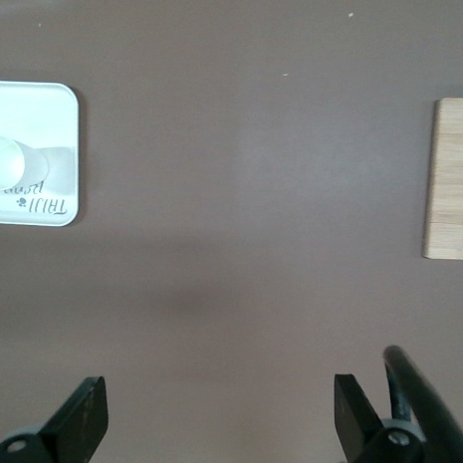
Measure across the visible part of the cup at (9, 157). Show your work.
Real size ≈ 7.2 cm
Opposite edges: (9, 138), (9, 188)
Size in pixels = 188 - 138 = 50 px
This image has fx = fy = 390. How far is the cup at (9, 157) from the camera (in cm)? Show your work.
Depth = focal length × real size / size in pixels = 390 × 7.2 / 50 = 56.2 cm
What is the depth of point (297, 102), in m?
0.582
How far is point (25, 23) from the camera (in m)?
0.588
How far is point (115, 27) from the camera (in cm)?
58.2
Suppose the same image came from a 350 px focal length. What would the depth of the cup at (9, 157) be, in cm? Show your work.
Depth = focal length × real size / size in pixels = 350 × 7.2 / 50 = 50.4 cm
